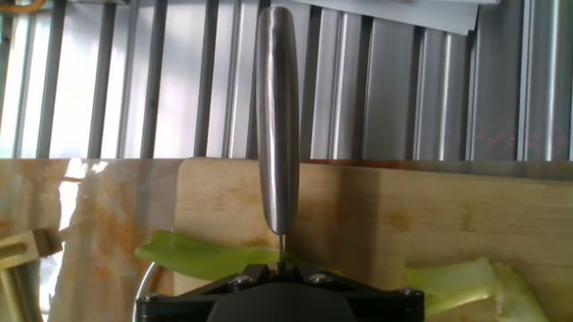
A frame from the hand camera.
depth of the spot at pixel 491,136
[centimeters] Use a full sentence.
The distance from the camera to the spot at pixel 491,136 is 30.7 cm.
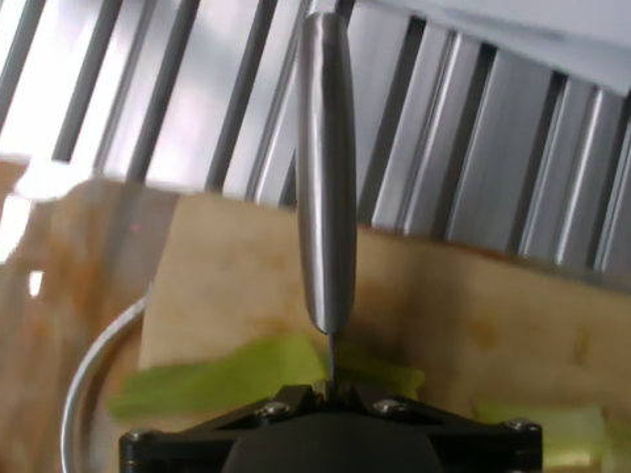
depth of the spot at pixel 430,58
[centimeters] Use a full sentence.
The distance from the camera to the spot at pixel 430,58 is 31.4 cm.
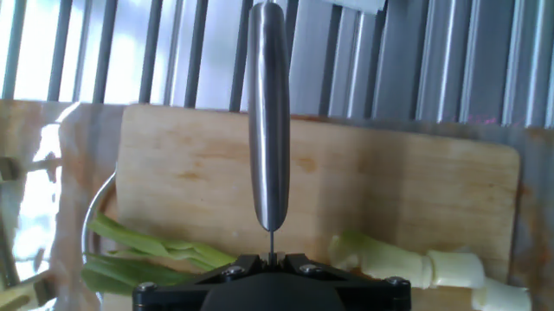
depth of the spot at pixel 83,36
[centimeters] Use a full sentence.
The distance from the camera to the spot at pixel 83,36 is 34.6 cm.
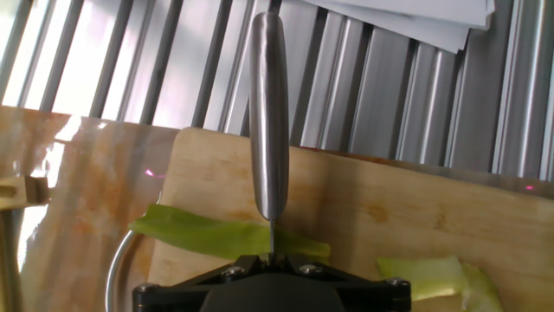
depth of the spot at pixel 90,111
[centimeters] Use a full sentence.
The distance from the camera to the spot at pixel 90,111 is 31.3 cm.
